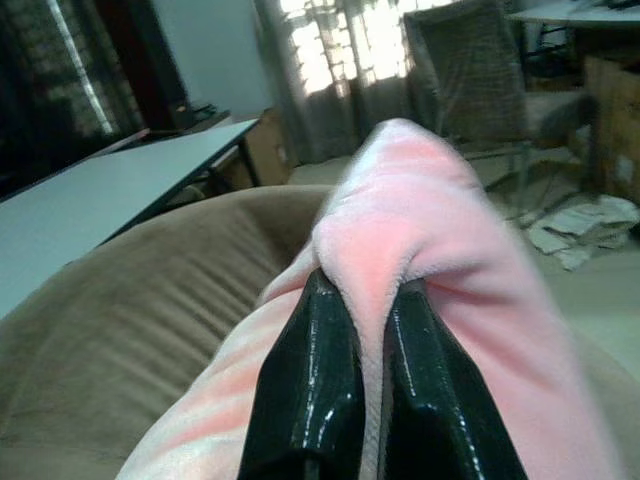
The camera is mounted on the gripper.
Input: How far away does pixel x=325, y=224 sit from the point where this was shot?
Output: 3.8 inches
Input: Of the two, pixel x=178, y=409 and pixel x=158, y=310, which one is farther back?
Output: Pixel x=158, y=310
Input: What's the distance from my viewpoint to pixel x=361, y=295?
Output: 2.9 inches
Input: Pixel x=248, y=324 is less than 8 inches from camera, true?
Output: Yep
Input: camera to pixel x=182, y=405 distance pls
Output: 4.8 inches
